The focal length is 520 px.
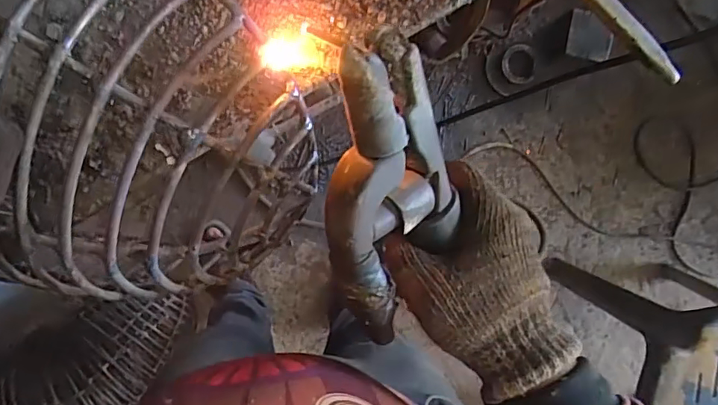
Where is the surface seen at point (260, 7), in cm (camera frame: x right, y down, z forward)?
(-5.5, -10.9, 29.0)

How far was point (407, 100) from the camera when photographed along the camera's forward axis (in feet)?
0.790

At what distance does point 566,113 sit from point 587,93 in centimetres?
6.7

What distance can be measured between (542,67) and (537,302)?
1.009 meters

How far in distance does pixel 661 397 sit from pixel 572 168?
556 mm

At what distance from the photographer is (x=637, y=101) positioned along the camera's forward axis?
1.198 metres

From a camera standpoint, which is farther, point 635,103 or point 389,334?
point 635,103

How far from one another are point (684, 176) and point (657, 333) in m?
0.539

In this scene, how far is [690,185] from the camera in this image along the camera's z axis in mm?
1218

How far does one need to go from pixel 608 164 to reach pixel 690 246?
27.7 cm

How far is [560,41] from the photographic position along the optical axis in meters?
1.156

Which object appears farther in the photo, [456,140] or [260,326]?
[456,140]

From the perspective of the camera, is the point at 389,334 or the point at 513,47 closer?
the point at 389,334

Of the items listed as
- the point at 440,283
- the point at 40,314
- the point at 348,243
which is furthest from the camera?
the point at 40,314

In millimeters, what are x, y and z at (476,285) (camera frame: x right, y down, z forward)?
(65, 45, 286)

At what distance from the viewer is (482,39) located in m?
1.153

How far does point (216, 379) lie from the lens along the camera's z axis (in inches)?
11.48

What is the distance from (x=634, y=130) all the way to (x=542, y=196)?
26.2 centimetres

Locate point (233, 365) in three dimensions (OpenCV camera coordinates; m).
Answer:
(-0.074, 0.097, 0.308)

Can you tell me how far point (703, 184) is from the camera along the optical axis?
1.216m

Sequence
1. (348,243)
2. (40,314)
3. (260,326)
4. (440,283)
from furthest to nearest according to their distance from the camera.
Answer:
1. (40,314)
2. (260,326)
3. (440,283)
4. (348,243)

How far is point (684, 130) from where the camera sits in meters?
1.220

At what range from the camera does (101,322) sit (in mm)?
1015
